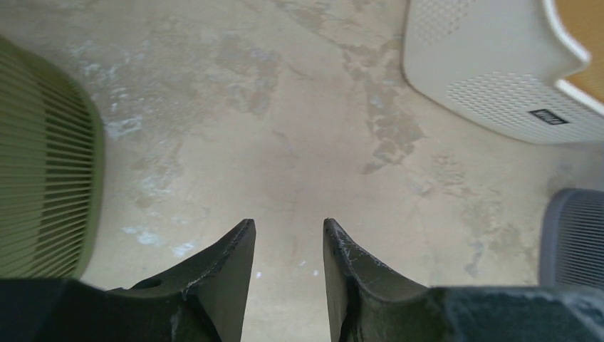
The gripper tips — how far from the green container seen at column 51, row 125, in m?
0.217 m
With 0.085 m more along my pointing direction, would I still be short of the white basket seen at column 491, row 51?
yes
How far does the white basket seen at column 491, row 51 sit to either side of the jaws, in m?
0.193 m right
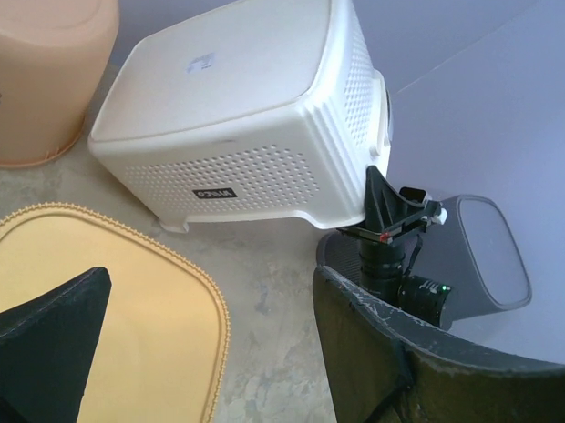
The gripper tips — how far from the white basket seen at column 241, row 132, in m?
0.270 m
